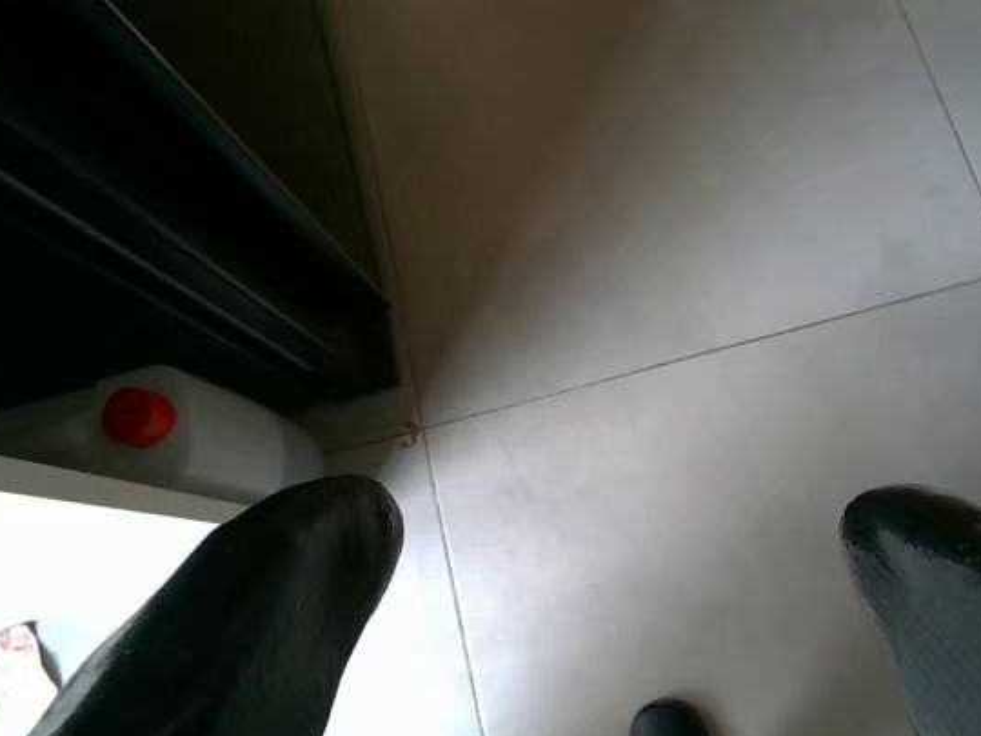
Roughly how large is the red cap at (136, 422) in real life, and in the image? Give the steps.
Physical size ≈ 4.1 cm
Opposite edges: (130, 446), (147, 389)
Size in pixels = √((147 − 130)² + (446 − 389)²) = 59 px
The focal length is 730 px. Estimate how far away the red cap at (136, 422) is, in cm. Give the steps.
Distance = focal length × physical size / size in pixels = 730 × 4.1 / 59 = 50.7 cm
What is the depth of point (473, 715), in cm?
65.9
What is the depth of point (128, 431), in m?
0.49
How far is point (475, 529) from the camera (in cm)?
69.4
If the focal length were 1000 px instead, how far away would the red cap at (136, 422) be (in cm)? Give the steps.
Distance = focal length × physical size / size in pixels = 1000 × 4.1 / 59 = 69.5 cm
